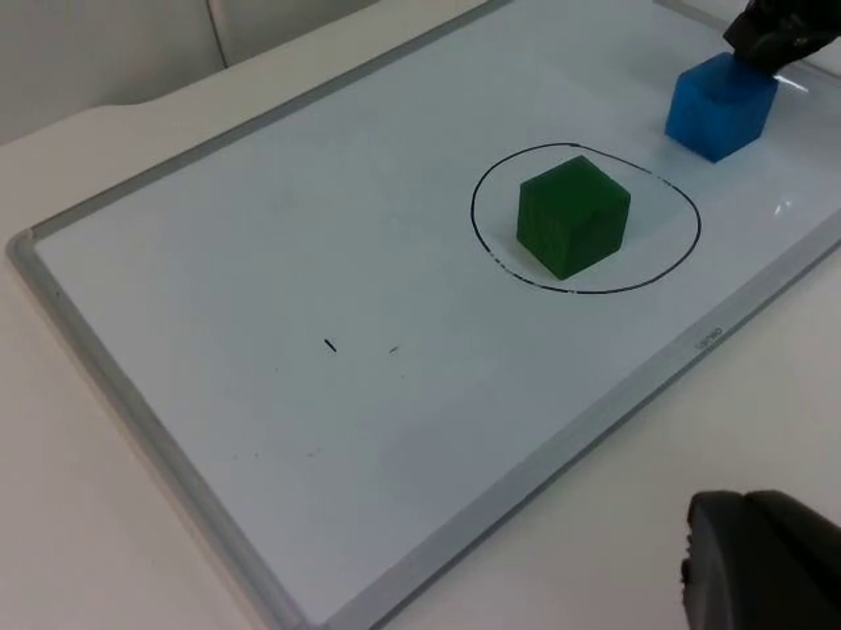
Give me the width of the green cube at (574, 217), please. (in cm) About 7.5 centimetres
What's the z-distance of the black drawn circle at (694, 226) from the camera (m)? About 0.551 metres
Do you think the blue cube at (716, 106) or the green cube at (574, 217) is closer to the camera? The green cube
